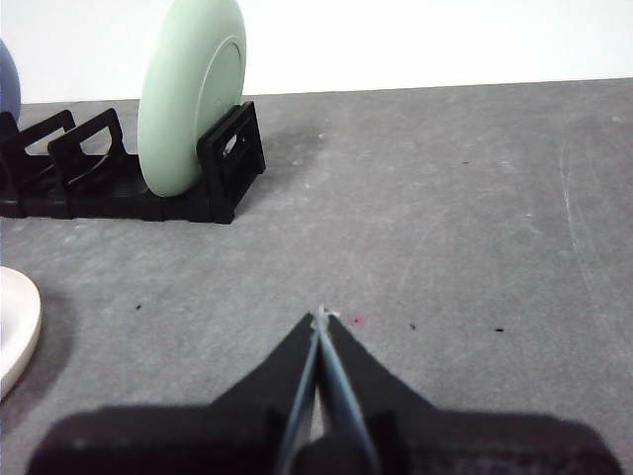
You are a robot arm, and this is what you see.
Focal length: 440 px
Identify the one closer to the camera: the spot at 468,370 or the spot at 407,224. -> The spot at 468,370 is nearer the lens.
Looking at this photo, what's the depth of the green plate at 189,94? -> The camera is 343 millimetres from the green plate at 189,94.
Please estimate how far the green plate at 189,94 lies from the spot at 153,313. -> Somewhere around 166 millimetres.
Where along the depth axis is the spot at 159,332, counting from the camera? -> It's 301 millimetres away.
Distance, the spot at 517,407 to the spot at 407,224? -> Roughly 184 millimetres in a straight line.
